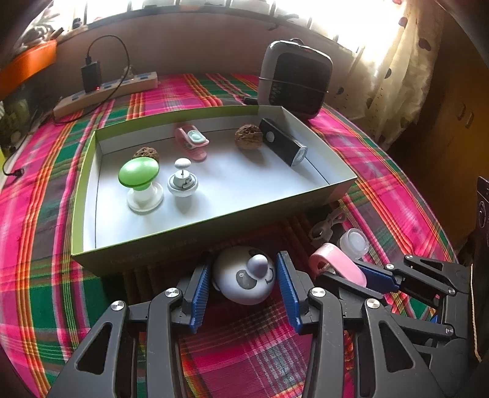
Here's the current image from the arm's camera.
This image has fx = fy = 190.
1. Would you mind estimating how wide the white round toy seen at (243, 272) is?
approximately 38mm
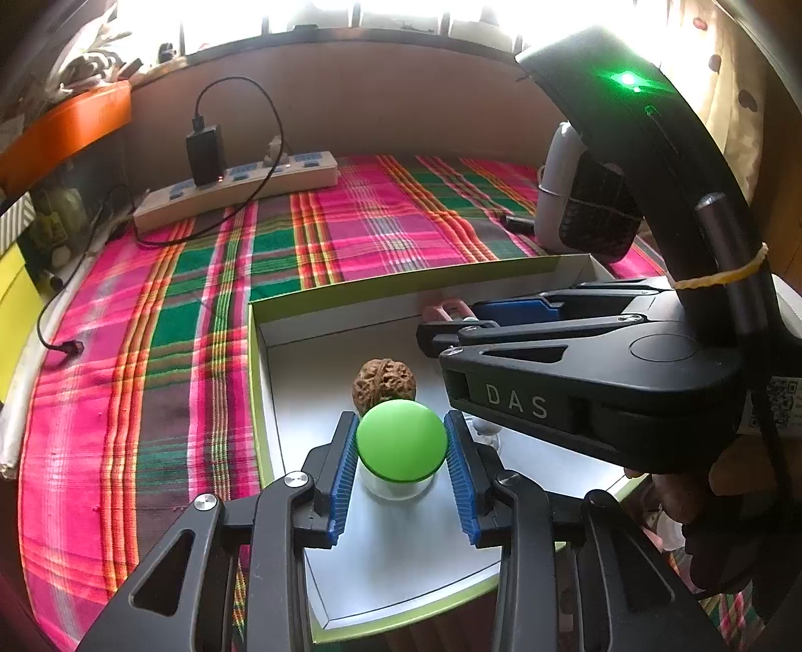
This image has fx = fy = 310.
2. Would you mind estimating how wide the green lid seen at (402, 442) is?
approximately 32mm
